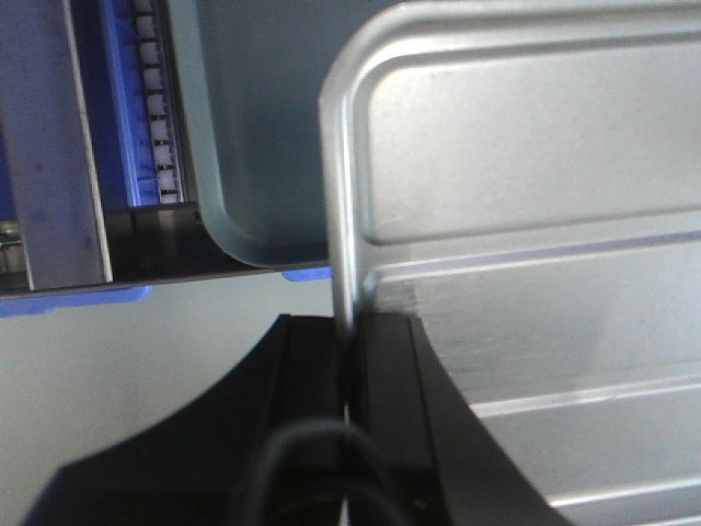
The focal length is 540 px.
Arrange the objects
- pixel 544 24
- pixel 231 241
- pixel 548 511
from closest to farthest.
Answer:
pixel 548 511
pixel 544 24
pixel 231 241

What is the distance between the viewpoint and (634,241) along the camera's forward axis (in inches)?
7.21

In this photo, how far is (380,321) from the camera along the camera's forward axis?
116 mm

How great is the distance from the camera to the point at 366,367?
0.096 m

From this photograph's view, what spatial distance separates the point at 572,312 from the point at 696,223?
0.050 meters

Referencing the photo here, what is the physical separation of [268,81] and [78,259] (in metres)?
0.123

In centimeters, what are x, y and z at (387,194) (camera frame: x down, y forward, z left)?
(-1.3, 16.7, -1.5)

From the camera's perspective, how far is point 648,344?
0.551ft

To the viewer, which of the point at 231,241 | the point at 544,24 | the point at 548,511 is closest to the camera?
the point at 548,511

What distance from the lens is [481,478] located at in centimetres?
6.5

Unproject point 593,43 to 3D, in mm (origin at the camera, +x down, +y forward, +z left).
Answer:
(-57, 160, -75)

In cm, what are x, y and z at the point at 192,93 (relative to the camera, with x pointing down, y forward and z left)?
(-6.6, 24.8, 6.7)

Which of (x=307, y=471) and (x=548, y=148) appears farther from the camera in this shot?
(x=548, y=148)

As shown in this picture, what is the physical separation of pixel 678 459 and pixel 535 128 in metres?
0.124

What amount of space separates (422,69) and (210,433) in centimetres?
11.7

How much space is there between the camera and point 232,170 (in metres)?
0.265

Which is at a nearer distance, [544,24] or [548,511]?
[548,511]

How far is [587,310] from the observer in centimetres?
16.3

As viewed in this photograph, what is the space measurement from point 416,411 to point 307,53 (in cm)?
21.6

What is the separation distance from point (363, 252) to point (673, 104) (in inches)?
4.21

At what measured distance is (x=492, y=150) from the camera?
0.167 metres

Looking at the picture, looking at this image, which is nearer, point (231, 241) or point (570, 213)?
point (570, 213)

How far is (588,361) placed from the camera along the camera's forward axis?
0.159m
